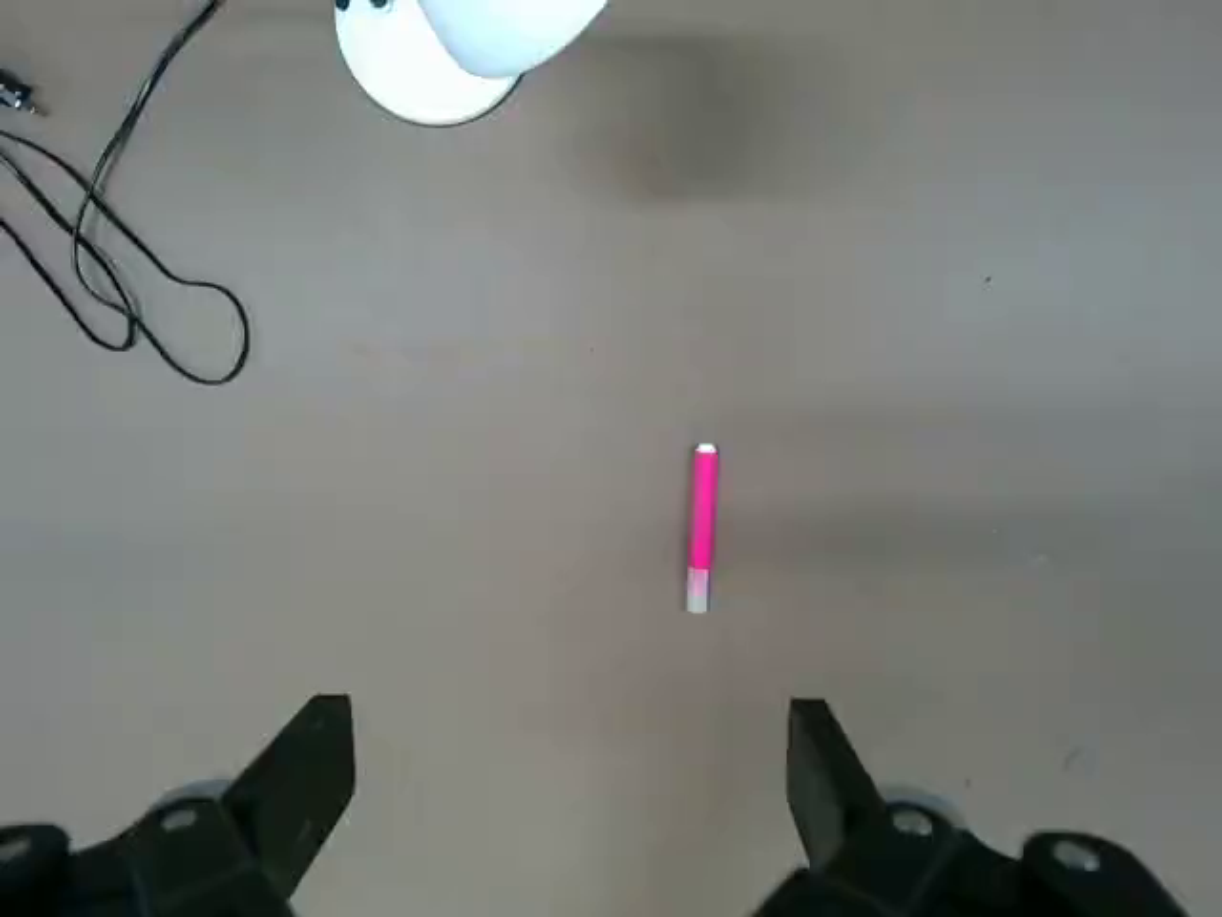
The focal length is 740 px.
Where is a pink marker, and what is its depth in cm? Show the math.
Position in the image: (707, 453)
Endpoints: (698, 612), (707, 444)
Apparent span = sqrt((707 - 698)**2 + (612 - 444)**2) = 168 px
True span ~ 13.3 cm
Depth = focal length * true span / apparent span = 740 * 13.3 / 168 = 58.6 cm
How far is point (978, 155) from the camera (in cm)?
53.5
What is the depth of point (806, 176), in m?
0.540
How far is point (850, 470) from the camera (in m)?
0.571
